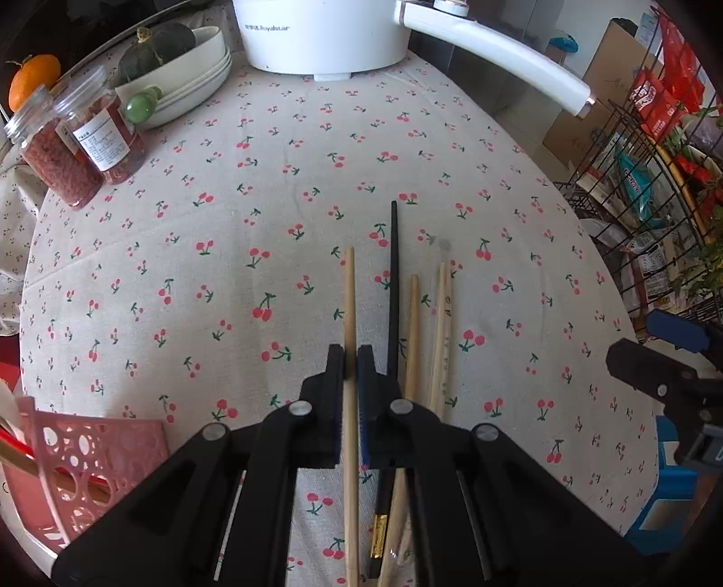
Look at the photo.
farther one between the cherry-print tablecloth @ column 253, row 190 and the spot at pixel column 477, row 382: cherry-print tablecloth @ column 253, row 190
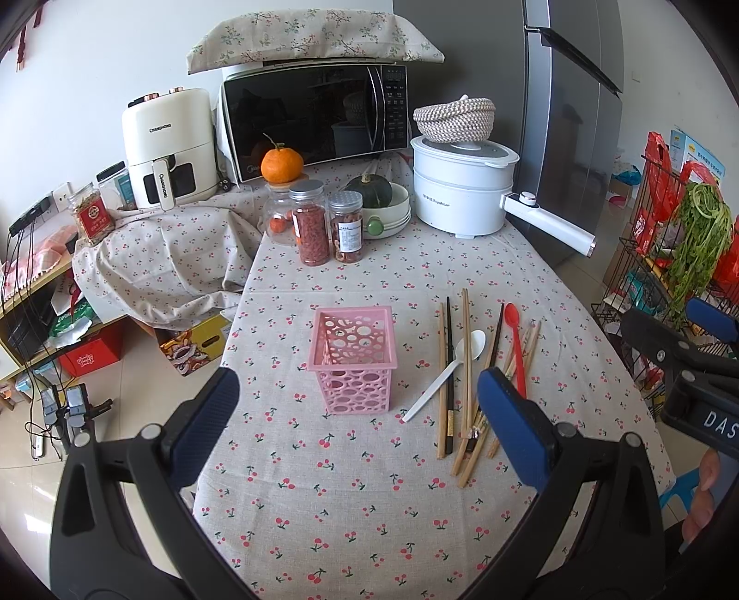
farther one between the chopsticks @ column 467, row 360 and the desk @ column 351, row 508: chopsticks
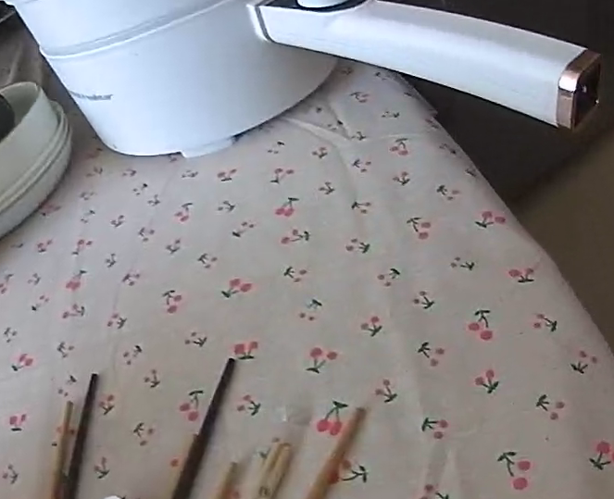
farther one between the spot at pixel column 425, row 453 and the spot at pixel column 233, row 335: spot at pixel column 233, row 335
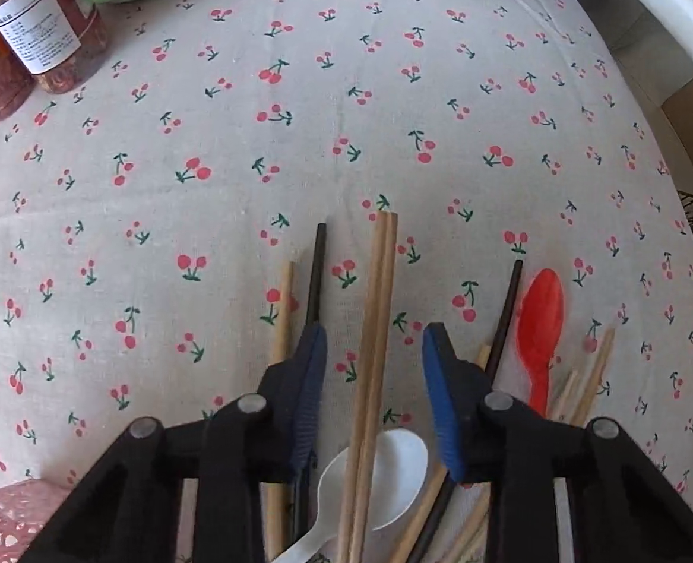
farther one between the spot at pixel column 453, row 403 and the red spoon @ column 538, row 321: red spoon @ column 538, row 321
